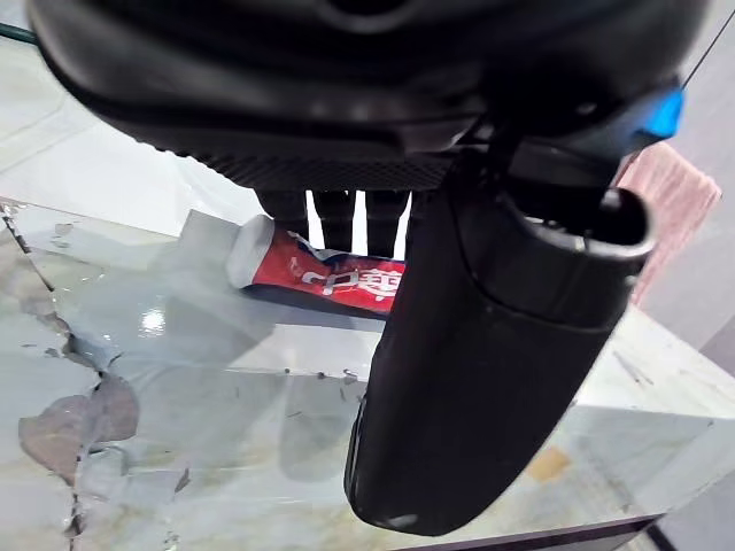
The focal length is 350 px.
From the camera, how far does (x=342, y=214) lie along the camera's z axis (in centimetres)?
12.4

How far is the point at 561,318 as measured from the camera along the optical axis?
0.145 feet

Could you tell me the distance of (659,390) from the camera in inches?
9.53

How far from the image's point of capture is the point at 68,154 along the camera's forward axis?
188mm

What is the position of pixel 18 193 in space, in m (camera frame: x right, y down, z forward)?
(-0.150, -0.041, 0.141)

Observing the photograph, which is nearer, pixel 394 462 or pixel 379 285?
pixel 394 462

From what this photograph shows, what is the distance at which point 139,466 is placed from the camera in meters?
0.12

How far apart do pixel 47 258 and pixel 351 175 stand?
4.73 inches

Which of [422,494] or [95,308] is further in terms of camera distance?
[95,308]

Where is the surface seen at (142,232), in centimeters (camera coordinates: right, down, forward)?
(-10.6, -2.6, 15.2)

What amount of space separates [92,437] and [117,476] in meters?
0.02

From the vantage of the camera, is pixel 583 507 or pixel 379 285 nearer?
pixel 379 285

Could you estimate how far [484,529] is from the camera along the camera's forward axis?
240mm

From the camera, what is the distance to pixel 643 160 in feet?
2.11

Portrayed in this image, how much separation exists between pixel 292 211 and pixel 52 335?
77 millimetres

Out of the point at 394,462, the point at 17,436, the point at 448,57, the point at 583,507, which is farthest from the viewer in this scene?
the point at 583,507

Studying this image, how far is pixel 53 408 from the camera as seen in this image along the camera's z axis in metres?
0.10

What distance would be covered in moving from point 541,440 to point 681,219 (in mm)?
940

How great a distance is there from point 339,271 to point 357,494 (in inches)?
3.54

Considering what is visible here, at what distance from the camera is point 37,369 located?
93 millimetres

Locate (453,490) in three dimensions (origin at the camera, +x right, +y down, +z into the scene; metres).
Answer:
(0.013, 0.037, 0.066)

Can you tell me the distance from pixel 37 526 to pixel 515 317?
0.595 feet

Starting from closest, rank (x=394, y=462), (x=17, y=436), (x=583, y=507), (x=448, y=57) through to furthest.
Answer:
(x=448, y=57) → (x=394, y=462) → (x=17, y=436) → (x=583, y=507)
